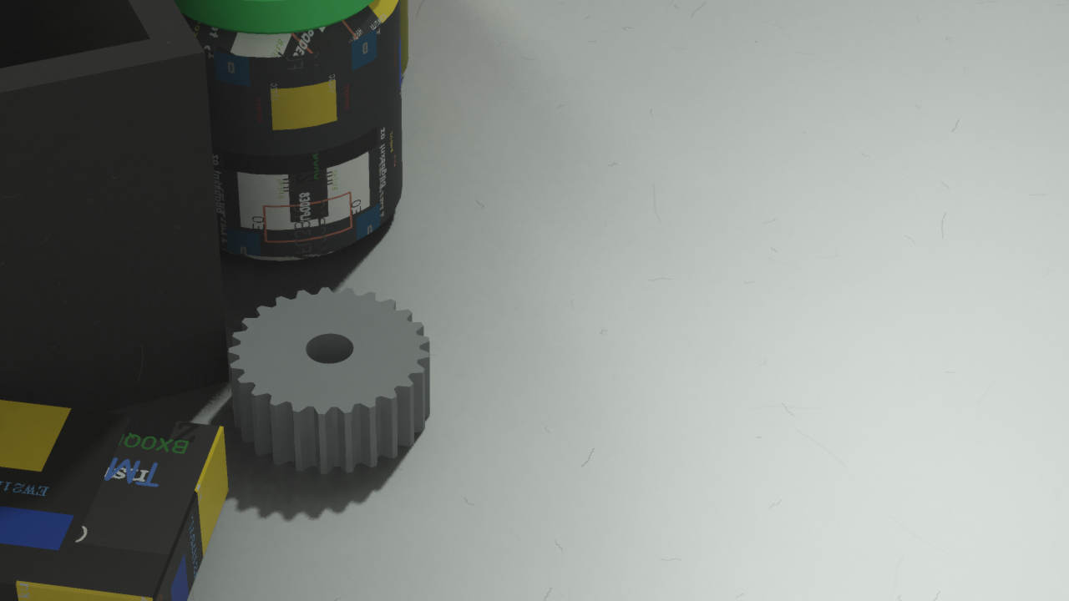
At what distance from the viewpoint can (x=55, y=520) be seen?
2.042 feet

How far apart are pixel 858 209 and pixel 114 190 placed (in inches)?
10.68

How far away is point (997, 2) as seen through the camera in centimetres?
90.6

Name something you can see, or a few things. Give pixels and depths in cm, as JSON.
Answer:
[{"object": "gear", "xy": [330, 380], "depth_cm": 67.6}]

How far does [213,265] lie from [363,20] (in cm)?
9.5

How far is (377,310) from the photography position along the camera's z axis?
70.3 cm

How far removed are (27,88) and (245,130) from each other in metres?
0.11

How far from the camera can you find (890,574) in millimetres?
651

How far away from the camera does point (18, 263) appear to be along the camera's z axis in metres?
0.65

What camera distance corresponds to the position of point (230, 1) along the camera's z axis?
69.8 centimetres

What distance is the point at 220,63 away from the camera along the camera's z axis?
0.71m

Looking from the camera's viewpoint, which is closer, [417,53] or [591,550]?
[591,550]

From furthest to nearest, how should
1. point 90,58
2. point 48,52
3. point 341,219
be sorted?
point 48,52, point 341,219, point 90,58

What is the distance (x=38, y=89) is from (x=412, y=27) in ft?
0.91

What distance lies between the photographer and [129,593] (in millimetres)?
601

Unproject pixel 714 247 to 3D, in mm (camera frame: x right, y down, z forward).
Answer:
(61, -18, 773)

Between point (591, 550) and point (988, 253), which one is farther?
point (988, 253)

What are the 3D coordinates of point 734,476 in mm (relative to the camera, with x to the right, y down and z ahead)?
(60, 53, 683)
